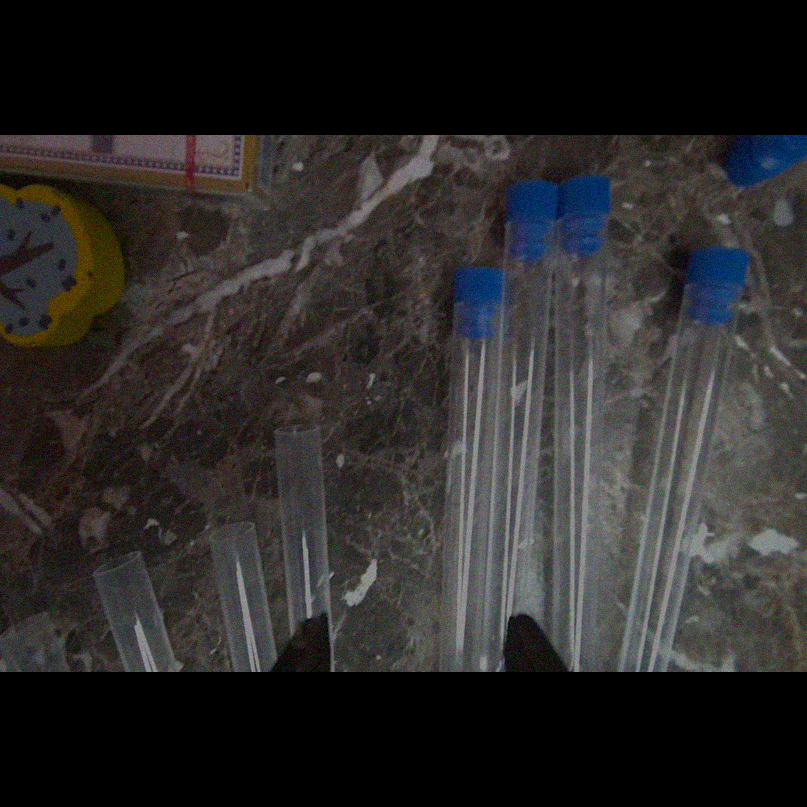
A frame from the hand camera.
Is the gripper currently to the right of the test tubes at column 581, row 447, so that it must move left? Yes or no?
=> no
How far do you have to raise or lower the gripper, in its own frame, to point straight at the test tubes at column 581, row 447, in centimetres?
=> 0.1 centimeters up
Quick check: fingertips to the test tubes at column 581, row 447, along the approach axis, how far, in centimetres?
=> 6.5 centimeters
